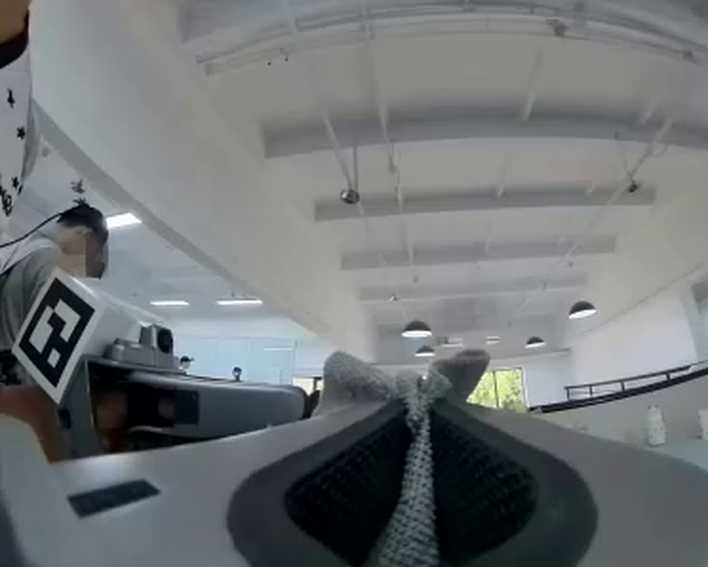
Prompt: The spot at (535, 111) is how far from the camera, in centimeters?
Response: The camera is 221.9 cm from the spot at (535, 111).

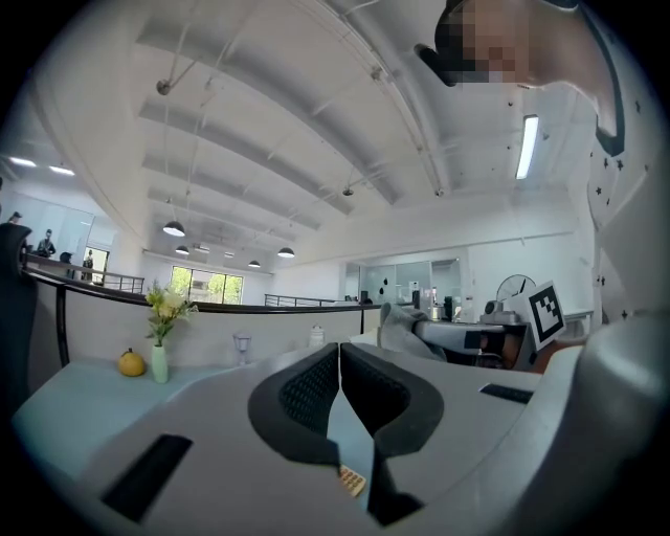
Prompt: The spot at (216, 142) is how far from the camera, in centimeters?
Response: The camera is 200.9 cm from the spot at (216, 142).

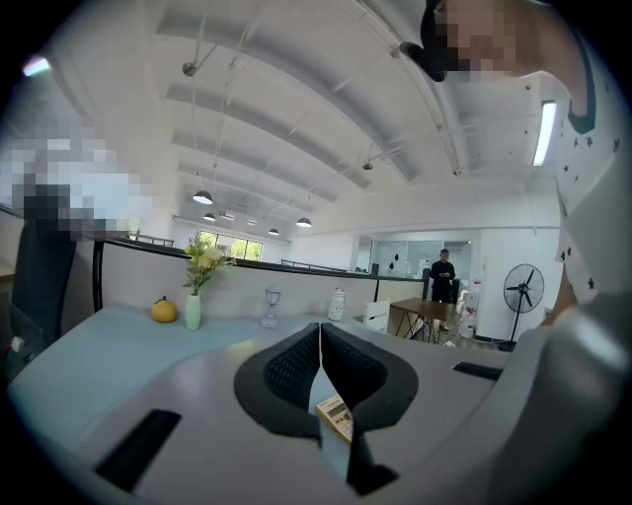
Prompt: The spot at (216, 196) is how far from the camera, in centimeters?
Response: The camera is 492.0 cm from the spot at (216, 196).

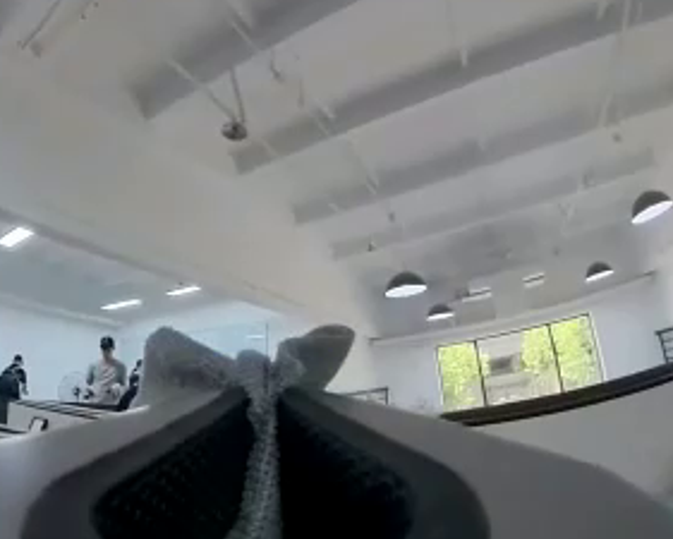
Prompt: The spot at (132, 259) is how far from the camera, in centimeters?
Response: The camera is 269.3 cm from the spot at (132, 259).

